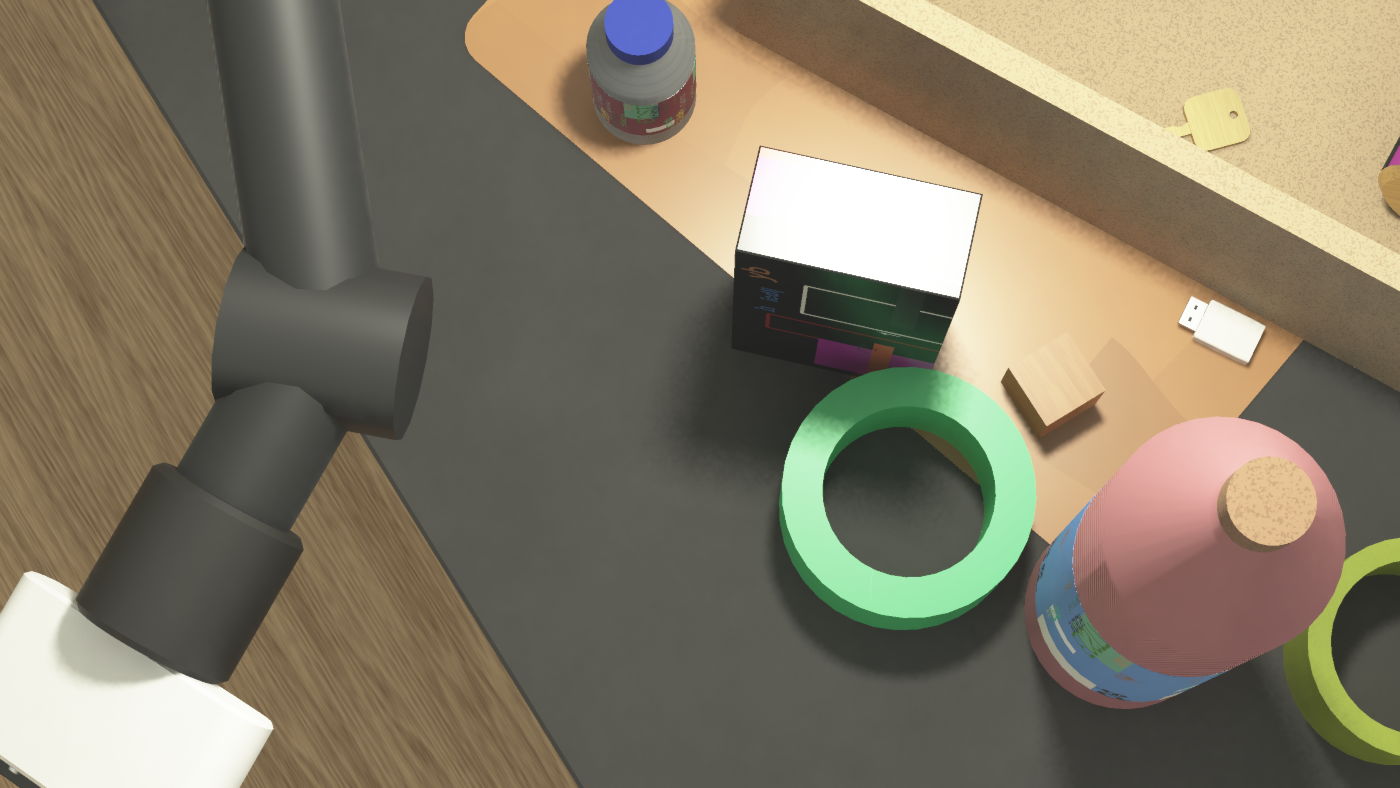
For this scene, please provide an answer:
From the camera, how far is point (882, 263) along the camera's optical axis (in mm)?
990

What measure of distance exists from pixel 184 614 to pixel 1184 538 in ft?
1.19

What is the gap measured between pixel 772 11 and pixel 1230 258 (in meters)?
0.23

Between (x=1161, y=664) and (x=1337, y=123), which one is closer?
(x=1161, y=664)

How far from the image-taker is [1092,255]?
1172 millimetres

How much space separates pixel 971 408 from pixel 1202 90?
0.20m

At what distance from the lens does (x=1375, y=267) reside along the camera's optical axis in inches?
41.21

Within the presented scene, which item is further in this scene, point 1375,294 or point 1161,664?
point 1375,294

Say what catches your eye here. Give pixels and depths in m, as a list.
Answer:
- key [1214,120]: 1.179 m
- bottle [642,69]: 1.104 m

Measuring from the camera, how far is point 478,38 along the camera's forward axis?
1.20 meters

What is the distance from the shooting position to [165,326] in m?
1.96

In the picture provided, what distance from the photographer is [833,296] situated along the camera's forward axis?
1.03 metres

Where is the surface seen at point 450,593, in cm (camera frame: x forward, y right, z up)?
(191.9, -19.0, -15.2)

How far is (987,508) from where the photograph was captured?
1.13 meters

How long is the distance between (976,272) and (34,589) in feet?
1.49

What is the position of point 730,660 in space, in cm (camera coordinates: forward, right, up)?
(113.6, 1.4, -12.0)

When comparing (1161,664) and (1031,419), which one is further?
(1031,419)

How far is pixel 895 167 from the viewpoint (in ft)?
3.88
